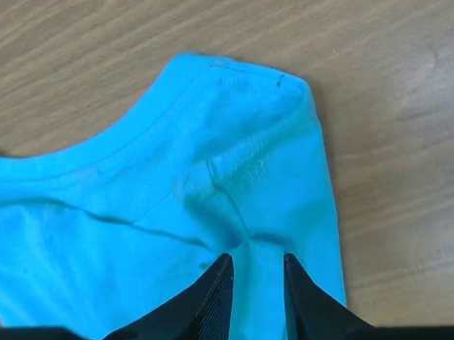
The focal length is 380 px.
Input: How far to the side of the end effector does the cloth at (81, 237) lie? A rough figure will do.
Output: 4 in left.
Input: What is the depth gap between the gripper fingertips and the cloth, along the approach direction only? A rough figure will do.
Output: 2 in.
